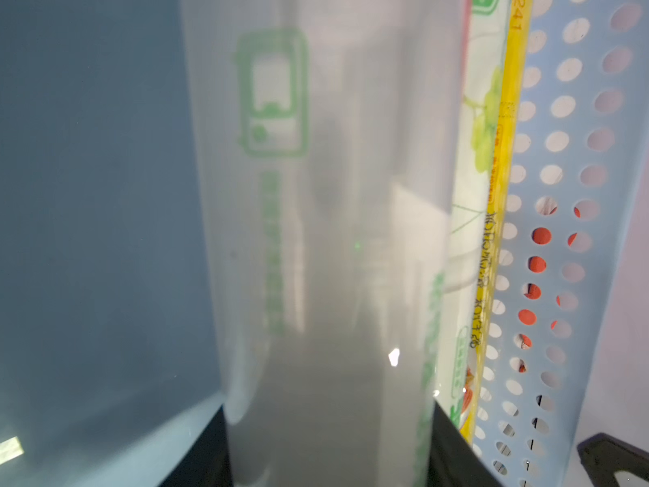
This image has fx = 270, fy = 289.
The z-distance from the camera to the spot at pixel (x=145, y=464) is nine centimetres.
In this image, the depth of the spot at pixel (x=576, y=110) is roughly twelve centimetres.
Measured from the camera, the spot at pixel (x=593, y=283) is thirteen centimetres away.
